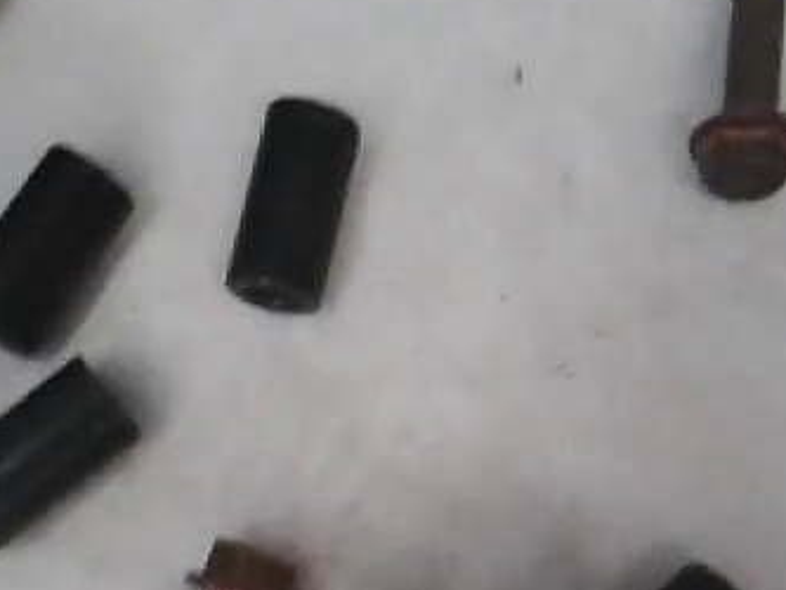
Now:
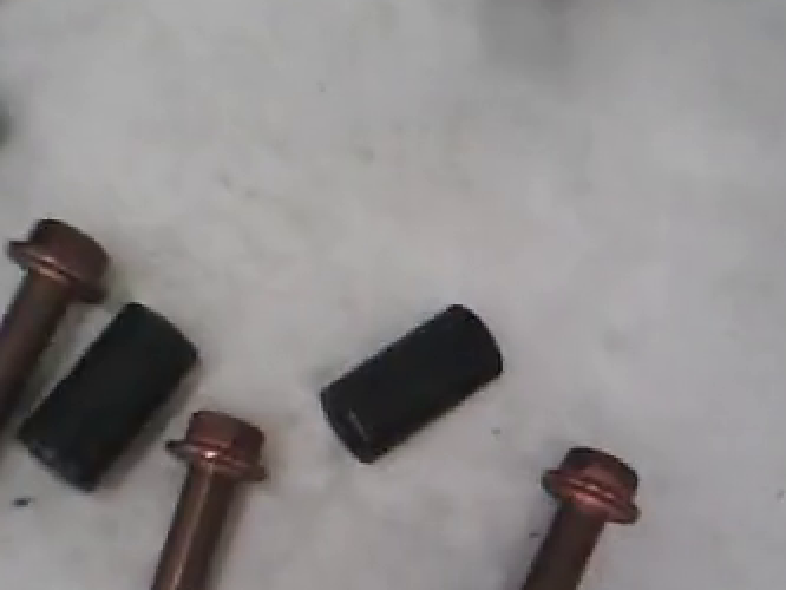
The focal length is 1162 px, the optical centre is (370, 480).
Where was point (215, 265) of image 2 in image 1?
[411, 539]
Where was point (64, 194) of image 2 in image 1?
[234, 481]
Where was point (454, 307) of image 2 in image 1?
[695, 569]
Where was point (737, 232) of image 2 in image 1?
out of view
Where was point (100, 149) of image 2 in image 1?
[264, 420]
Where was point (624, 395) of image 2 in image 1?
out of view
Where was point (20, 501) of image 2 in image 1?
out of view
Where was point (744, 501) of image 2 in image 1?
out of view
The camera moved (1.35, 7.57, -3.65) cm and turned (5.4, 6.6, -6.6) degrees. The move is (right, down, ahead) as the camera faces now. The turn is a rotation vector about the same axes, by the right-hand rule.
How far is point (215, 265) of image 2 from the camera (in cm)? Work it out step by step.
Match in image 1: (411, 539)
Lens distortion: small
Without the rotation = (411, 539) rotated by (-5.4, -6.6, 6.6) degrees = (263, 646)
Parallax in y = 646 - 265 = 381 px
Pixels from centre = 646 - 480 = 166 px
Depth = (focal length · move down - pixels from centre · move ahead) / parallax = (1162 · 7.57 - 166 · (-3.65)) / 381 = (8796.34 - (-605.9)) / 381 = 9402.24 / 381 = 24.7 cm
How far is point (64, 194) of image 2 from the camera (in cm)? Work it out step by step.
Match in image 1: (234, 481)
Lens distortion: small
Without the rotation = (234, 481) rotated by (-5.4, -6.6, 6.6) degrees = (90, 568)
Parallax in y = 568 - 194 = 374 px
Pixels from centre = 568 - 480 = 88 px
Depth = (focal length · move down - pixels from centre · move ahead) / parallax = (1162 · 7.57 - 88 · (-3.65)) / 374 = (8796.34 - (-321.2)) / 374 = 9117.54 / 374 = 24.4 cm
